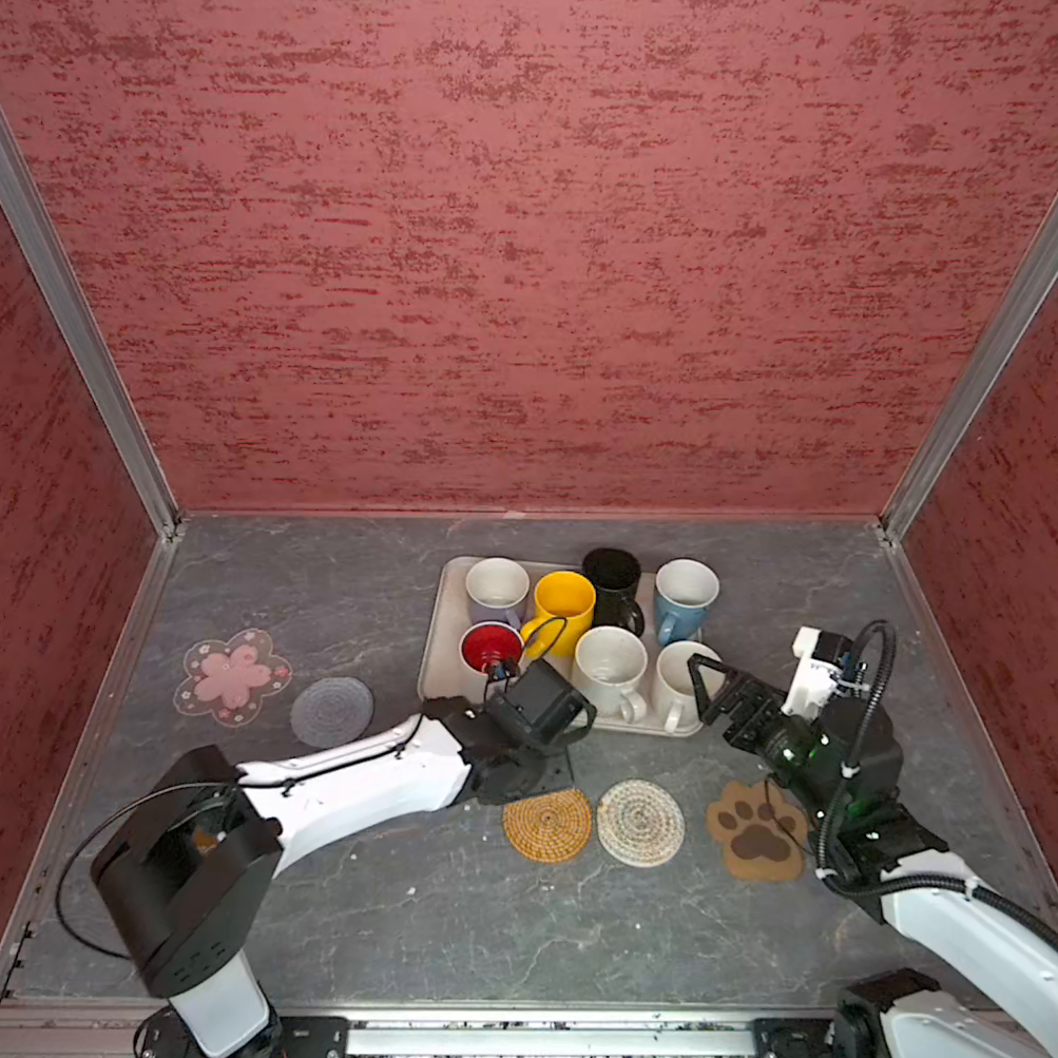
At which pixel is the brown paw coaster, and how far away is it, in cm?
(758, 832), 90.5 cm
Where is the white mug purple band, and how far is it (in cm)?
(496, 589), 109.6 cm
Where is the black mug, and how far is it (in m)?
(613, 572), 1.038 m
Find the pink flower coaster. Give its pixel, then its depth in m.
(228, 681), 1.049 m
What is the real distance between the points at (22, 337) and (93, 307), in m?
0.12
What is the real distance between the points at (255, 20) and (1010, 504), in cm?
104.6
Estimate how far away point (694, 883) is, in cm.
87.4
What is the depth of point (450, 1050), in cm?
77.4
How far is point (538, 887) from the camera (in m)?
0.87
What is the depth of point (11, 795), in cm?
89.9
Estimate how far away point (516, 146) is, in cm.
82.6
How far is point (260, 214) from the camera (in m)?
0.89
